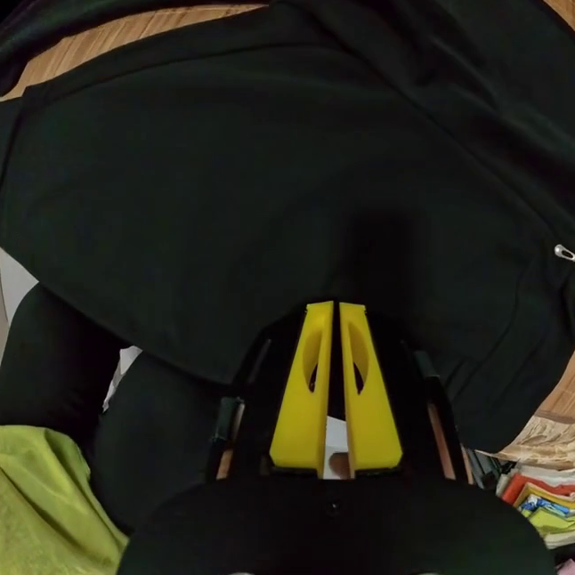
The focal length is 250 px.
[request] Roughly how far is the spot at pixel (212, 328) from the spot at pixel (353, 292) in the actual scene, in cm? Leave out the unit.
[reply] 14.6
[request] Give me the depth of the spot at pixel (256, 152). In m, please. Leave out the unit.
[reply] 0.199
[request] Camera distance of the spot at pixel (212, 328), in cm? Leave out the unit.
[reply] 25.0
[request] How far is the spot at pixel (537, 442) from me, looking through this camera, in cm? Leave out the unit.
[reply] 26.0
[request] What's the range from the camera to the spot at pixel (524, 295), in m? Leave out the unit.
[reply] 0.183
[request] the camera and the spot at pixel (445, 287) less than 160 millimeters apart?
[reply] No.
